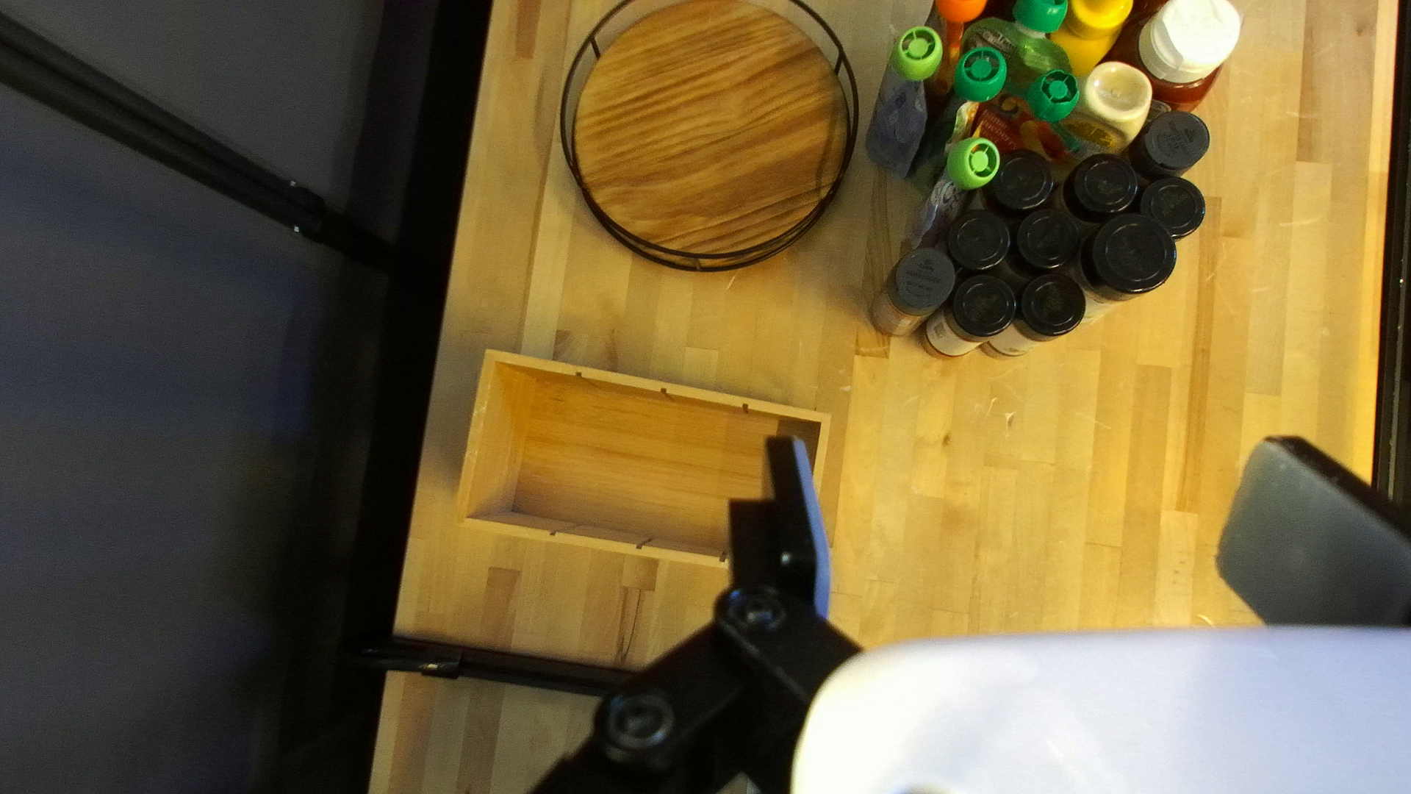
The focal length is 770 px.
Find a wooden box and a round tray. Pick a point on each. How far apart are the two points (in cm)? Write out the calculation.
Wooden box: at (614, 456), depth ≈ 63.9 cm
Round tray: at (708, 111), depth ≈ 64.2 cm
Gap across the image ≈ 29.7 cm
Depth gap = 64.2 − 63.9 = 0.3 cm
Straight-line distance = √(gap across the image² + depth gap²) = √(29.7² + 0.3²) = 29.7 cm
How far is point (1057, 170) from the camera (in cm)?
55.3
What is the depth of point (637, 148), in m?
0.644
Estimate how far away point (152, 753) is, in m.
0.584
